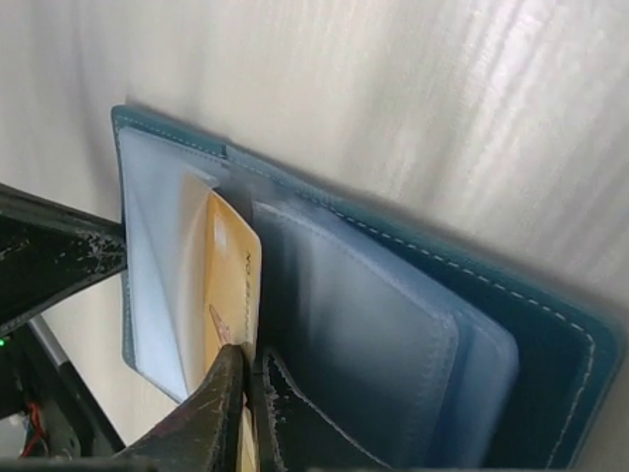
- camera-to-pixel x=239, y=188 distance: 143 mm
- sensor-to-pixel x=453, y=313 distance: 103 mm
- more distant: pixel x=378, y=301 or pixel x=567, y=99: Pixel x=378, y=301
